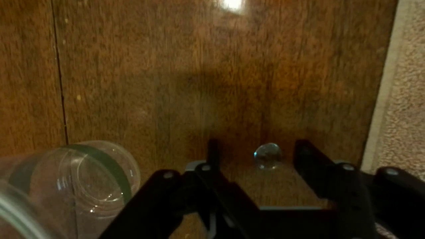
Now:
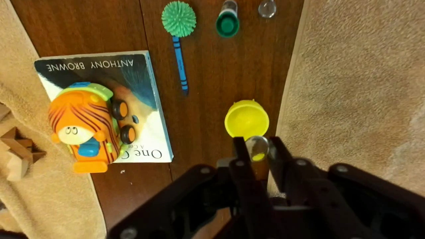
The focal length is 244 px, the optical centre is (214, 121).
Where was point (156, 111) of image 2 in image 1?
out of view
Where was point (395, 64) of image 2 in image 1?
out of view
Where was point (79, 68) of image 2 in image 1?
out of view
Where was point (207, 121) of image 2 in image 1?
out of view
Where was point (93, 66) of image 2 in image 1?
out of view
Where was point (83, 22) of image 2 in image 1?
out of view
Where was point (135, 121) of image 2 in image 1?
out of view
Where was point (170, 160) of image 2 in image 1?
out of view
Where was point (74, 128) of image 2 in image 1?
out of view
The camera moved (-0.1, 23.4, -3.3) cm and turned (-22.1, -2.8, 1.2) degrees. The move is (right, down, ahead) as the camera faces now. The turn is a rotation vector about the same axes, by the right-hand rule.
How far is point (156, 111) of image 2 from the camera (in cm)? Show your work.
In image 1: out of view, so can't triangulate
Depth ~ 35.4 cm
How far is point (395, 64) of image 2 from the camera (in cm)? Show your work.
In image 1: out of view, so can't triangulate
Depth ~ 30.4 cm
